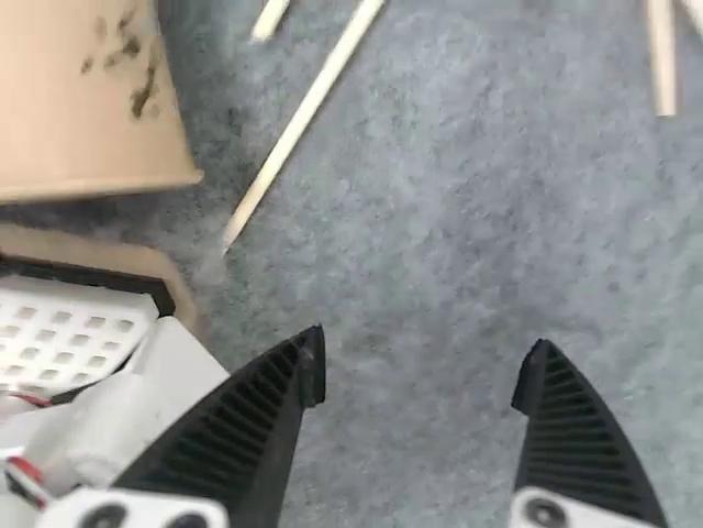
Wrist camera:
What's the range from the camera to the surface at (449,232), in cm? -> 21.0 cm
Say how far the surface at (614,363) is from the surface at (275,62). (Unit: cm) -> 21.1 cm
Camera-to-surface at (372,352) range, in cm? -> 21.8 cm
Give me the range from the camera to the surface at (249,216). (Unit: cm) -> 19.1 cm
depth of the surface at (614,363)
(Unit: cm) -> 24.8 cm
